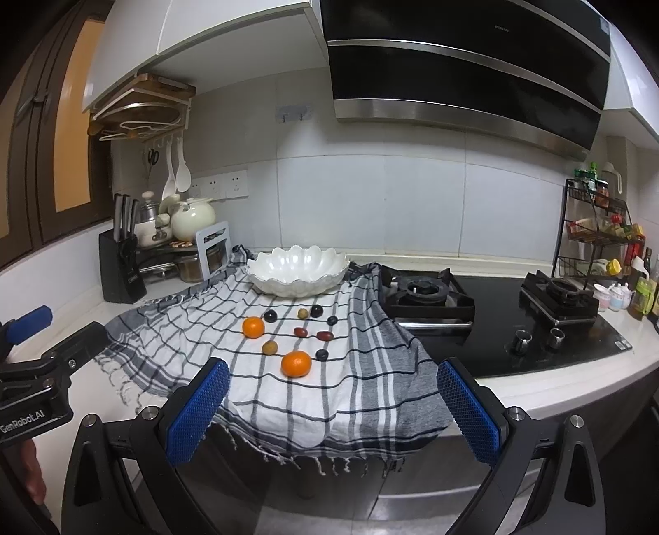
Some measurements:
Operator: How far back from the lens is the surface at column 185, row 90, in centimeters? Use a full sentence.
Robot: Relative to the camera, the surface at column 185, row 90 sits at a depth of 48.9 cm.
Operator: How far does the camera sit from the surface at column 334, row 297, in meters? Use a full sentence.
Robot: The surface at column 334, row 297 is at a depth of 0.626 m.
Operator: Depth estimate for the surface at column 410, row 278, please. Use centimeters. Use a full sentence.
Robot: The estimated depth of the surface at column 410, row 278 from the camera is 60.5 cm.
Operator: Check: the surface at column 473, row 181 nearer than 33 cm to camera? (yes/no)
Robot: no
